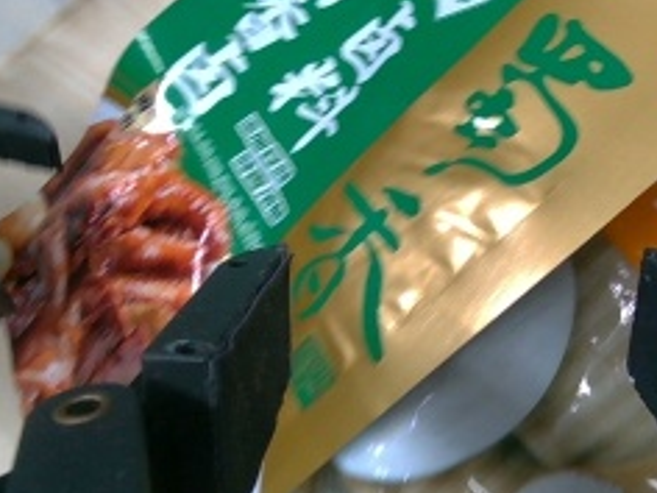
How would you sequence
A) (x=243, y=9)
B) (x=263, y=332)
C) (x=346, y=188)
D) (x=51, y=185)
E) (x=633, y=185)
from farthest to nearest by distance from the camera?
1. (x=51, y=185)
2. (x=243, y=9)
3. (x=346, y=188)
4. (x=633, y=185)
5. (x=263, y=332)

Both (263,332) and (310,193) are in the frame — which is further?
(310,193)

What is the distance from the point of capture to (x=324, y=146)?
168 millimetres

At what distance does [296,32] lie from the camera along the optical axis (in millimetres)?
184

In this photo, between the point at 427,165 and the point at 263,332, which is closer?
the point at 263,332

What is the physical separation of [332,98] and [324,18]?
0.03 m

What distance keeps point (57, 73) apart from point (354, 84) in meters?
0.19

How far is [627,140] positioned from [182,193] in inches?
5.06

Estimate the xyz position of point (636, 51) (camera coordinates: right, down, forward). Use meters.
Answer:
(0.066, -0.042, 0.123)

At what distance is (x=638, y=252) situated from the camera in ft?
0.43

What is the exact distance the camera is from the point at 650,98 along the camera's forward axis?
0.388 feet

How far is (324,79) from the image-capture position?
174mm

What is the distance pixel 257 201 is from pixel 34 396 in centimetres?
10.6

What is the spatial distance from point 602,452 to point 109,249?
15.4 centimetres

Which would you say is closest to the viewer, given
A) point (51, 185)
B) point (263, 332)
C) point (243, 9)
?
point (263, 332)

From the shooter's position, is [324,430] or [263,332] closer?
[263,332]

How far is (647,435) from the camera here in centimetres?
11.7

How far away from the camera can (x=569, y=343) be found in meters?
0.13

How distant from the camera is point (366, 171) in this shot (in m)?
0.16

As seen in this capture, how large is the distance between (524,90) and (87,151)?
152mm

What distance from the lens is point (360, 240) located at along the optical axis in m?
0.15

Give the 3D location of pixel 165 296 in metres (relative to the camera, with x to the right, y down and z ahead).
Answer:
(-0.046, 0.014, 0.183)

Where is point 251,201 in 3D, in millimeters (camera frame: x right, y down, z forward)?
(-21, -13, 178)
